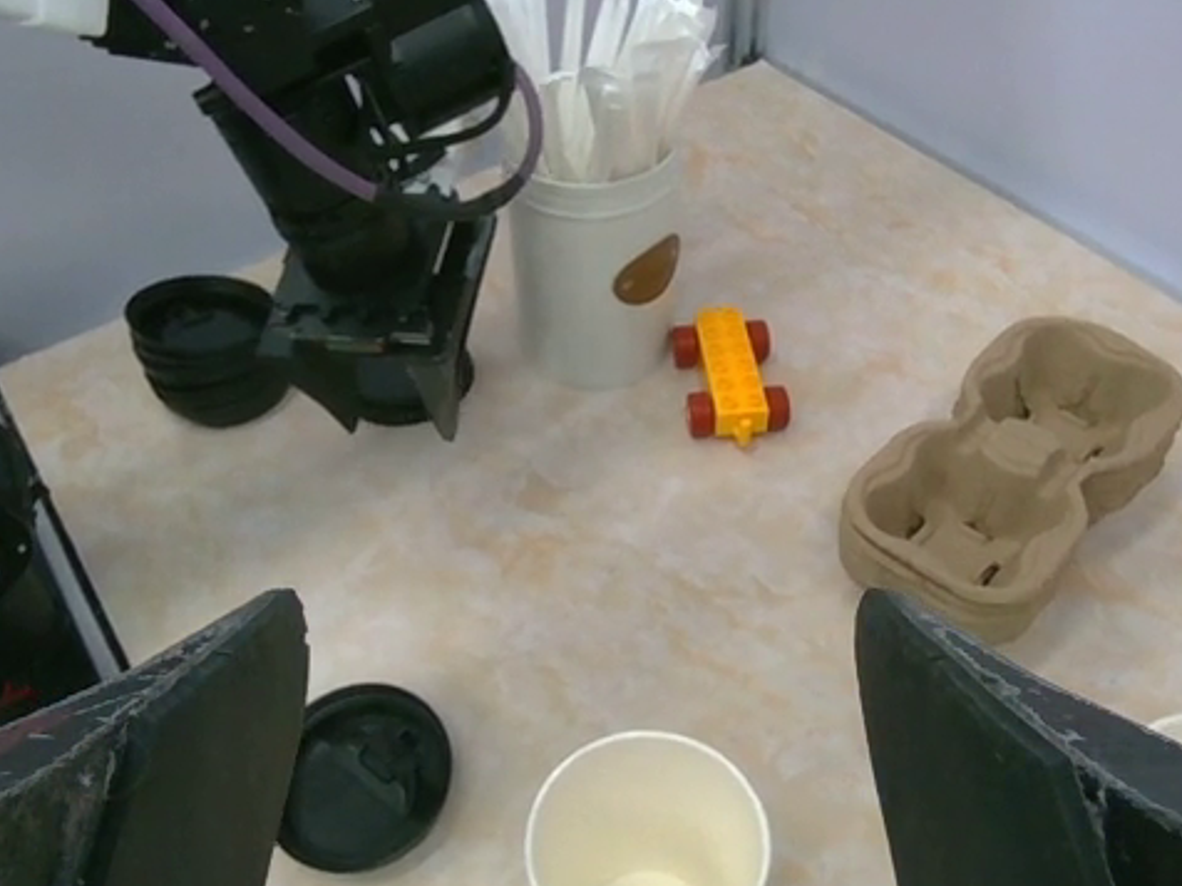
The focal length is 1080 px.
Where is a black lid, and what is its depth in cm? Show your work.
Location: (378, 755)
Edges: (351, 871), (392, 687)
Apparent size = sqrt((392 - 351)^2 + (871 - 687)^2) = 189 px
Physical size: about 8.7 cm
Depth = focal length * physical size / apparent size = 1080 * 8.7 / 189 = 49.7 cm
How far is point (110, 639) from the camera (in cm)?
58.6
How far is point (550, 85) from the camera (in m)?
0.55
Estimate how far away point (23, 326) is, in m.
0.80
